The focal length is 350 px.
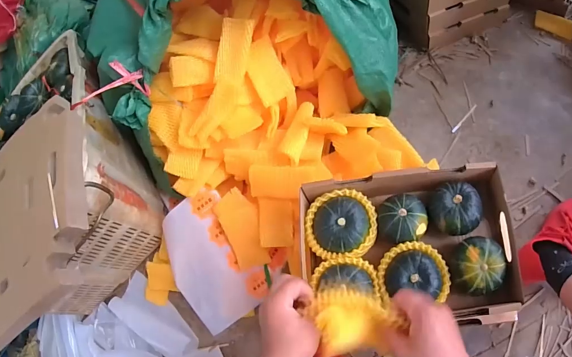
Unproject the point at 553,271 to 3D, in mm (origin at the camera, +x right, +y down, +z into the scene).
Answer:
(443, 140, 436)

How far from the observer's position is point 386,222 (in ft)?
1.572

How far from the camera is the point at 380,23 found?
1.815 feet

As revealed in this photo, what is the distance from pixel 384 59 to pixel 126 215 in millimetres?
572

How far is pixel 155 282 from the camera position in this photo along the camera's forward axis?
2.484ft

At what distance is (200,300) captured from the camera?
2.327 ft

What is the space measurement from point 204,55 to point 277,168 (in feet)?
0.865

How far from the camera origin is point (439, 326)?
282 mm

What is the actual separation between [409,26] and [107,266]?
93.1 centimetres

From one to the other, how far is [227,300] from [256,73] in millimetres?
455

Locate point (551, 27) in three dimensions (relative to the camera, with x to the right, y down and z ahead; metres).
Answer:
(0.743, -0.523, 0.752)

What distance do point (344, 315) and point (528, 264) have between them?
456 millimetres

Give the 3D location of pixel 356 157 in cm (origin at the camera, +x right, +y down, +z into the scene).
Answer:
(12.5, -4.0, 61.8)

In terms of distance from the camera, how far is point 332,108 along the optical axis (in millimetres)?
702

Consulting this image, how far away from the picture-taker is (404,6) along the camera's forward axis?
76.8cm

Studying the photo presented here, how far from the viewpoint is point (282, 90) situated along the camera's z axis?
0.631 meters

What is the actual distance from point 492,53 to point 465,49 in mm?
79

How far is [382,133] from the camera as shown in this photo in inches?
25.10
